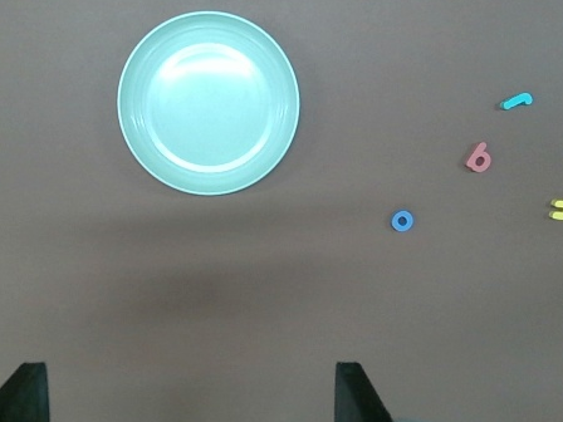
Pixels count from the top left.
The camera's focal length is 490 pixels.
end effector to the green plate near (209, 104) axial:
390 millimetres
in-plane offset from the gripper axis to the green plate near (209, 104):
7 millimetres left, 122 millimetres up
